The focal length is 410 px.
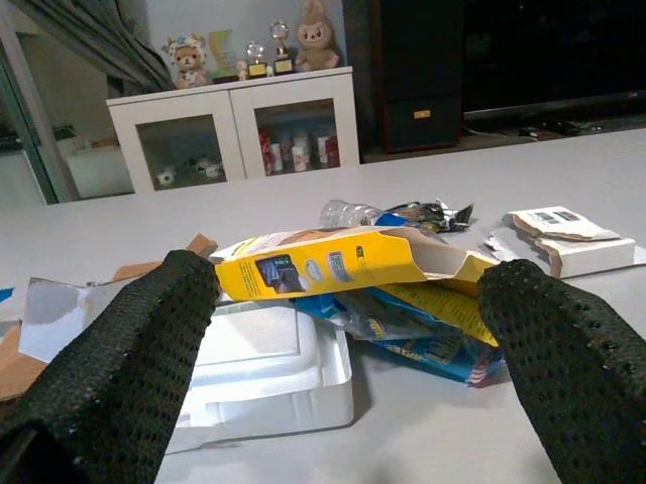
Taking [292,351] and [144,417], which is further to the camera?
[292,351]

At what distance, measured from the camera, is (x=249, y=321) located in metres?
0.270

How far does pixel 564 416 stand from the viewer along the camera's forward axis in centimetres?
7.1

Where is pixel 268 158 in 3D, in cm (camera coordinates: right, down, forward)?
(-17.0, -25.5, 129.0)

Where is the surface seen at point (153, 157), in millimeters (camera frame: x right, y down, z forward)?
(-524, -254, 1264)

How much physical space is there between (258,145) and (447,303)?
3.535 ft

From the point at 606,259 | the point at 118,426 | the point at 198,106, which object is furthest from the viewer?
the point at 198,106

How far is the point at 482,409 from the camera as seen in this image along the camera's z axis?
220 mm

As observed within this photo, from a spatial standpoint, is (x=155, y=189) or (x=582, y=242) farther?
(x=155, y=189)

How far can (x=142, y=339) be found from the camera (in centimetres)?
6.6

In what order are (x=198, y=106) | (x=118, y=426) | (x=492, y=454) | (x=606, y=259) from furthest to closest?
(x=198, y=106) > (x=606, y=259) > (x=492, y=454) > (x=118, y=426)

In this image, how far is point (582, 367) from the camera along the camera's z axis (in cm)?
6.6

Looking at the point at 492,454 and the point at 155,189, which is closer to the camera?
the point at 492,454

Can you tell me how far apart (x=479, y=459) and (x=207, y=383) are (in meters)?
0.144

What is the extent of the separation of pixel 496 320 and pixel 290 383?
149mm

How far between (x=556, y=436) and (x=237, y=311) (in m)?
0.238

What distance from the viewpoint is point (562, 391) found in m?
0.072

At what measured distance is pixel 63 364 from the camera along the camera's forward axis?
0.060 metres

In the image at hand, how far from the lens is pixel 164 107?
1176mm

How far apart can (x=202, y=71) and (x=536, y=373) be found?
150.6 centimetres

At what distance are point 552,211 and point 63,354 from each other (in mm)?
426

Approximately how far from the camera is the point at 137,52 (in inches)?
55.24

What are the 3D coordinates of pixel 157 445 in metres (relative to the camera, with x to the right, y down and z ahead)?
(-0.029, 0.036, 0.072)
